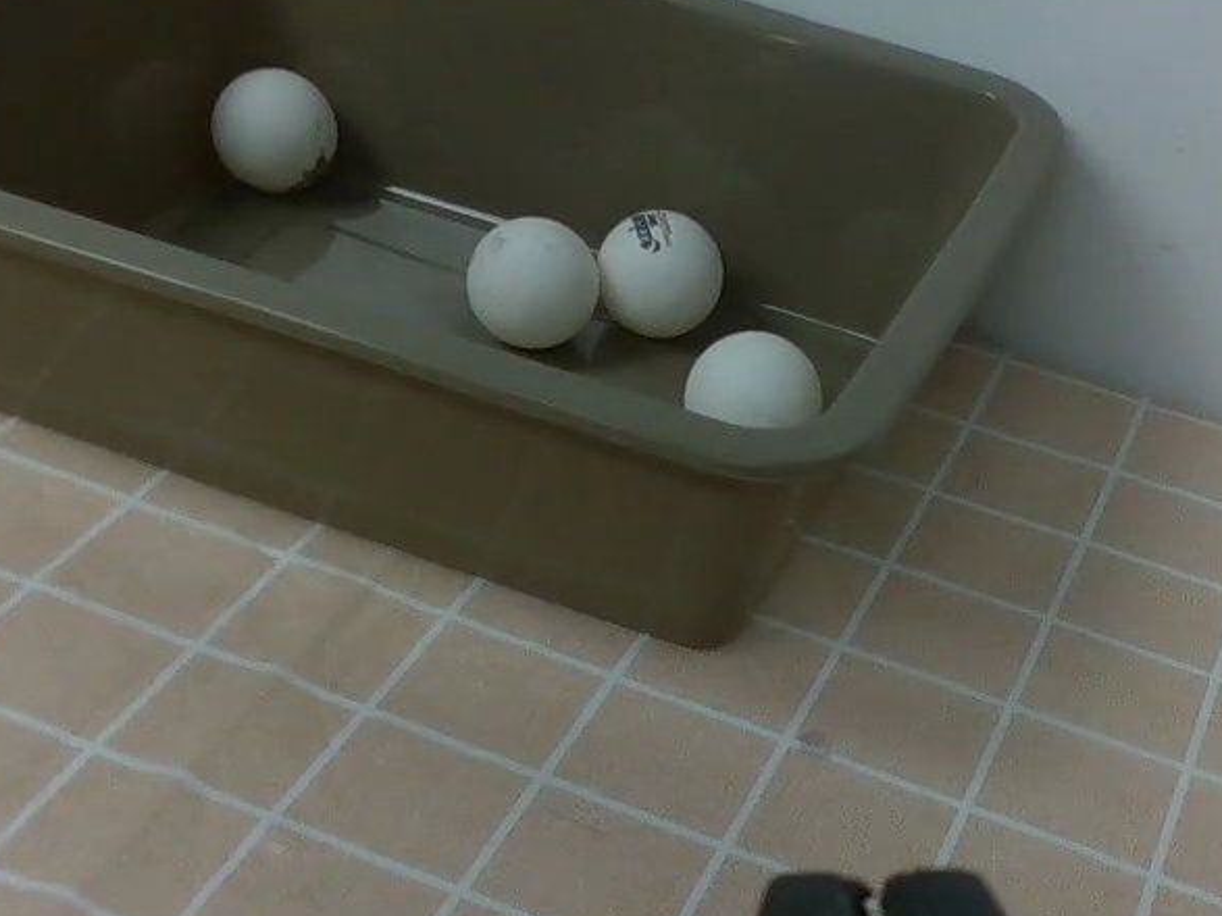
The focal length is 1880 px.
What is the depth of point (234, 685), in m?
0.461
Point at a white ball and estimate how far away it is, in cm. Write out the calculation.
Position in the image: (277, 121)
Edge pixels: (245, 73), (302, 187)
Size in pixels = √((302 − 245)² + (187 − 73)²) = 127 px
True size ≈ 4.0 cm
Depth = focal length × true size ÷ size in pixels = 1880 × 4.0 ÷ 127 = 59.2 cm
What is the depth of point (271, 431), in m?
0.483
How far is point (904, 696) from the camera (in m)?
0.492
